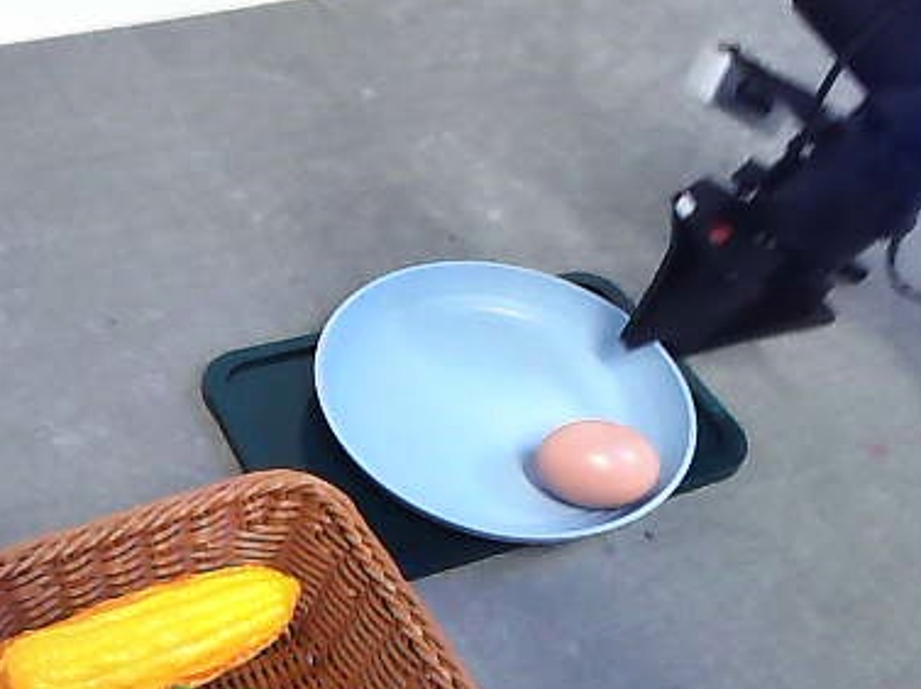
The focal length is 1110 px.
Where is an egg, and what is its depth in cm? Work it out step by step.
Position in the image: (592, 460)
Edges: (531, 464), (658, 464)
Span in the image = 658 - 531 = 127 px
True span ≈ 6.1 cm
Distance = focal length * true span / span in the image = 1110 * 6.1 / 127 = 53.3 cm
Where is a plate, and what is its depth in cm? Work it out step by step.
Position in the image: (450, 362)
Edges: (333, 316), (674, 486)
Span in the image = sqrt((674 - 333)^2 + (486 - 316)^2) = 381 px
True span ≈ 20.0 cm
Distance = focal length * true span / span in the image = 1110 * 20.0 / 381 = 58.3 cm
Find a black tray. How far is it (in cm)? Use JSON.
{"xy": [260, 397], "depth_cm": 60.1}
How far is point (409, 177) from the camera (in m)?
0.748
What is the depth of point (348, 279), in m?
0.677
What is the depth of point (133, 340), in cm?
62.5
